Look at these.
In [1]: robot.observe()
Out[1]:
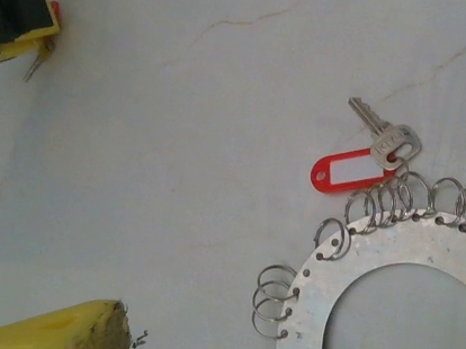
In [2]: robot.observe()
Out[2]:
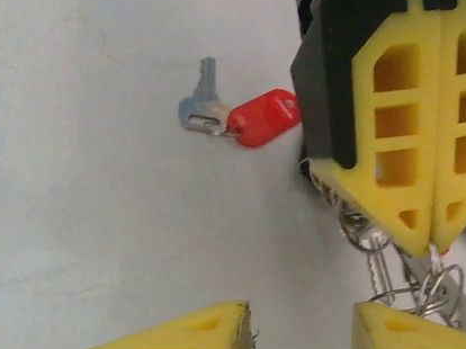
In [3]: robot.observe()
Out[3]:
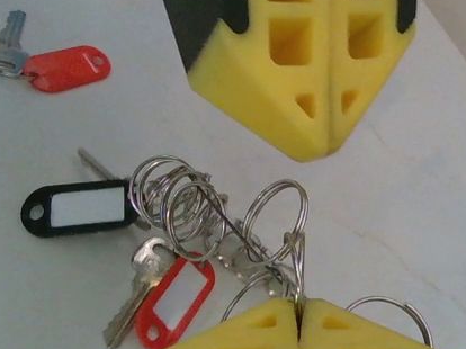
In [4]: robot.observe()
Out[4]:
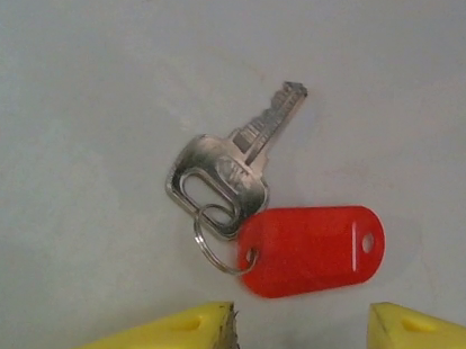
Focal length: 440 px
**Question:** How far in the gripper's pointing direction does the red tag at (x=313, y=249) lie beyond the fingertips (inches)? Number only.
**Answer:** 0.9

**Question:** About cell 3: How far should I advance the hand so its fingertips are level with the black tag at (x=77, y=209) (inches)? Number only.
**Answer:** 3.3

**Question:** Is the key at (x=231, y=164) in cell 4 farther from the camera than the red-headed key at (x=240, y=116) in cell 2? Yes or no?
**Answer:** no

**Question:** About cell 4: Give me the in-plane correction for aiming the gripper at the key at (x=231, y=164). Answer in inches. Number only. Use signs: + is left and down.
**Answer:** 0.7, -0.9

